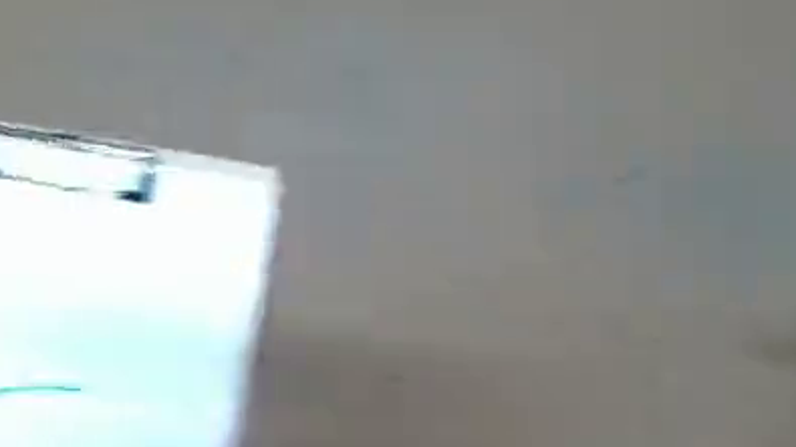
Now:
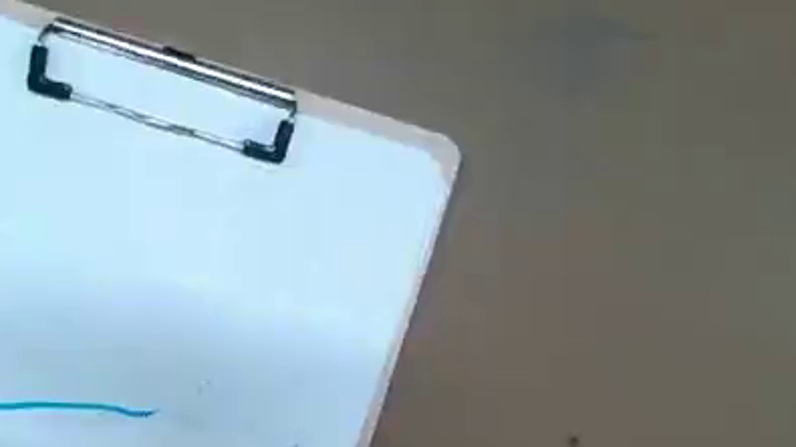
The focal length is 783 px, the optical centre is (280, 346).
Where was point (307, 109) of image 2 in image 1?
[165, 162]
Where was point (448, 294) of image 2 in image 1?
[287, 281]
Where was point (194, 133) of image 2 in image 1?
[87, 190]
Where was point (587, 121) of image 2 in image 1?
[373, 143]
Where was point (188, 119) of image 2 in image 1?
[81, 181]
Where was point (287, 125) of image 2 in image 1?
[149, 176]
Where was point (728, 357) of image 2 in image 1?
[512, 304]
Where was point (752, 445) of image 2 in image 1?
[543, 370]
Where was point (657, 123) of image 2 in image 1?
[427, 137]
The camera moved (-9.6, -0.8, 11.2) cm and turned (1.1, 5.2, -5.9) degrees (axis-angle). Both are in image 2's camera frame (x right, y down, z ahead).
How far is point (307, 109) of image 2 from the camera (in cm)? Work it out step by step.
In image 1: (165, 162)
Lens distortion: small
With the camera's turn undone = (165, 162) rotated by (-1.1, -5.2, 5.9) degrees = (111, 160)
Disparity in x = 111 - 307 = -196 px
Pixels from centre = 111 - 280 = -169 px
Depth = (focal length · move right - pixels from centre · move ahead) / disparity = (783 · (-9.6) - (-169) · 11.2) / (-196) = (-7516.8 - (-1892.8)) / (-196) = -5624 / (-196) = 28.7 cm
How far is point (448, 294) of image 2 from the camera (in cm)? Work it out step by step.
In image 1: (287, 281)
Lens distortion: small
With the camera's turn undone = (287, 281) rotated by (-1.1, -5.2, 5.9) degrees = (222, 293)
Disparity in x = 222 - 448 = -226 px
Pixels from centre = 222 - 280 = -58 px
Depth = (focal length · move right - pixels from centre · move ahead) / disparity = (783 · (-9.6) - (-58) · 11.2) / (-226) = (-7516.8 - (-649.6)) / (-226) = -6867.2 / (-226) = 30.4 cm
